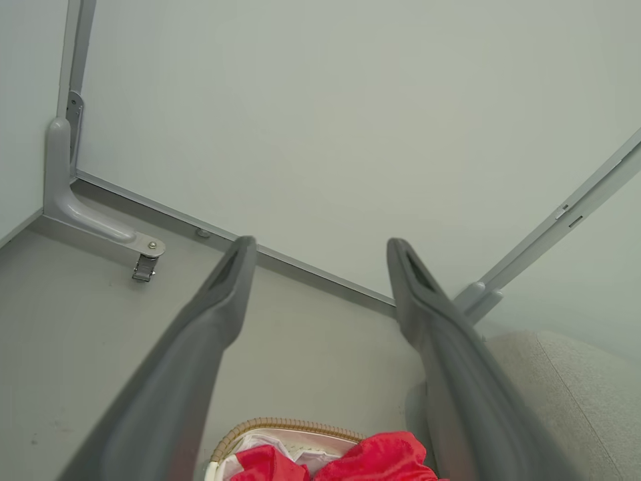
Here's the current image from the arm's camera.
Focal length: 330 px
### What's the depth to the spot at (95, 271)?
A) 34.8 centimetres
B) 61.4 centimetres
B

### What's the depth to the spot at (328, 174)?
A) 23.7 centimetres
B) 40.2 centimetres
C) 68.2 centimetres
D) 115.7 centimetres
C

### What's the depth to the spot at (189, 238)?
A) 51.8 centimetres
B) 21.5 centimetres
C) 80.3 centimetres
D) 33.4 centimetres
C

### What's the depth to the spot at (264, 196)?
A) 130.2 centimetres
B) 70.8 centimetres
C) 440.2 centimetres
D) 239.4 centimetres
B

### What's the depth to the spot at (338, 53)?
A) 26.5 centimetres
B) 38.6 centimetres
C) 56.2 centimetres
C

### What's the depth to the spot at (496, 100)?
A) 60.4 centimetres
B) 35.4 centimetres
A

